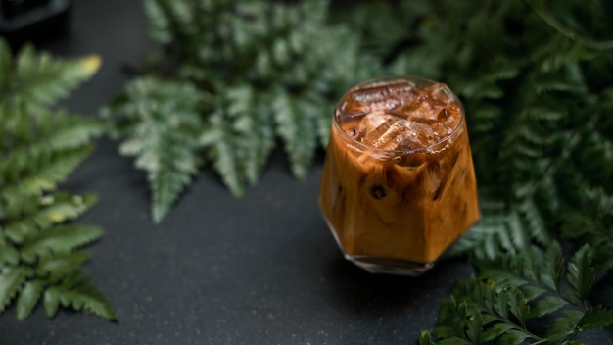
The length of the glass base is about 49 mm.
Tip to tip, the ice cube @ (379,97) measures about 43 mm.
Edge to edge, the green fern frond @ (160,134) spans 51 mm.
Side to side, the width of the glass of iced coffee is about 81 mm.
